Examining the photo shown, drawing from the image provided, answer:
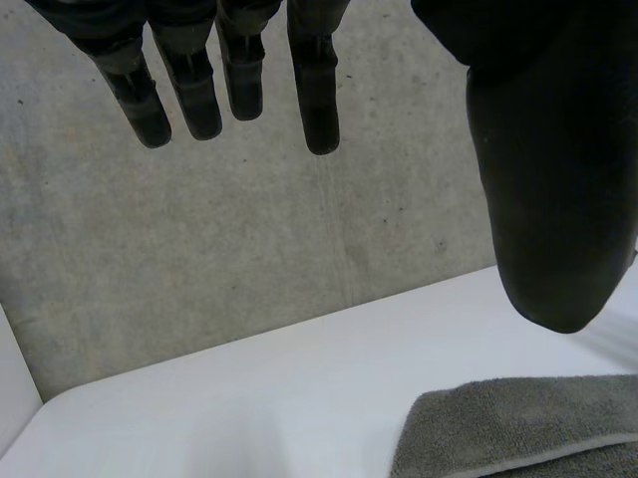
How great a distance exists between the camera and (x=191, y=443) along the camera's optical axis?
47.3cm

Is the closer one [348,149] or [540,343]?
[540,343]

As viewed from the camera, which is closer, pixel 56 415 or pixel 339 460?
pixel 339 460

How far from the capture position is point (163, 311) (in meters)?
0.693

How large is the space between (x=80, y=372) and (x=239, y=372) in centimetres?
30.0

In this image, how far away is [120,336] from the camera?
68.3cm

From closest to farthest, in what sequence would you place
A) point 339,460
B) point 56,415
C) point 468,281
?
1. point 339,460
2. point 56,415
3. point 468,281

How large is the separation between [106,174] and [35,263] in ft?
0.607

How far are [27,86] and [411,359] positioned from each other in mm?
698

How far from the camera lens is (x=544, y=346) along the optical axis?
0.527m

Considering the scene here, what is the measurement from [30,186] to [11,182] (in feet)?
0.084

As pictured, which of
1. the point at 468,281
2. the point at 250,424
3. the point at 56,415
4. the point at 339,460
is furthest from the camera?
the point at 468,281

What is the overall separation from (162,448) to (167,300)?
0.275m

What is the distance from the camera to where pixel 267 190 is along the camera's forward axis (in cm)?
69.6

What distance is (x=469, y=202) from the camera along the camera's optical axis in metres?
0.798

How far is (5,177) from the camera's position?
1.965 feet

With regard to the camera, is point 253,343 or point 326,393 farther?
point 253,343

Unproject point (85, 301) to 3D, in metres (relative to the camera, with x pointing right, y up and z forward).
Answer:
(-0.398, -0.100, 0.659)

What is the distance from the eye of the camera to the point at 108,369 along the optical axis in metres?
0.688

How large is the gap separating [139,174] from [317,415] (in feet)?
1.536

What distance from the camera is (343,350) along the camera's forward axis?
62.0cm

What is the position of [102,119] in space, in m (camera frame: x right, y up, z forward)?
(-0.344, 0.195, 0.614)

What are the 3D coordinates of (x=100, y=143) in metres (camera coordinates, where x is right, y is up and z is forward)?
(-0.351, 0.157, 0.620)
